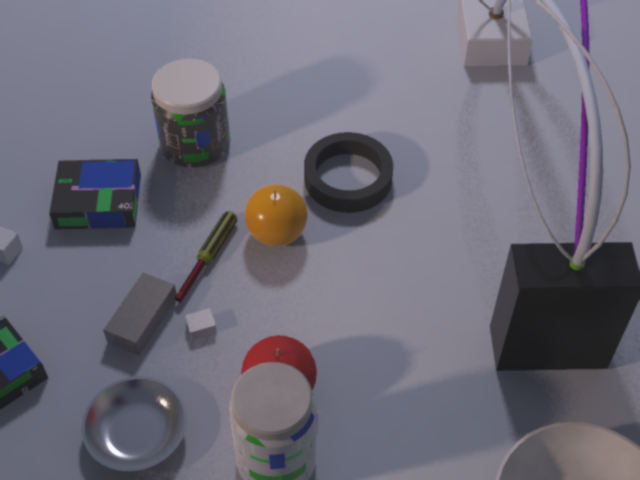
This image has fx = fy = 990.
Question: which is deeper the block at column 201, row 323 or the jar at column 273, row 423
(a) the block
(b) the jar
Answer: a

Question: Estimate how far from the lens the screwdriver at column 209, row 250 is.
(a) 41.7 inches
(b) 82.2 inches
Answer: a

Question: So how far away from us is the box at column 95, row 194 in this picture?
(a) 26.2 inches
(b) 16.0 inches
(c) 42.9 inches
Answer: c

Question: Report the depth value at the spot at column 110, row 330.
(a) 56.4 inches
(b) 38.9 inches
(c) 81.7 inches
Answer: b

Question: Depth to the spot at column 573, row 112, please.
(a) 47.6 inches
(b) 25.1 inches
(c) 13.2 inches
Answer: a

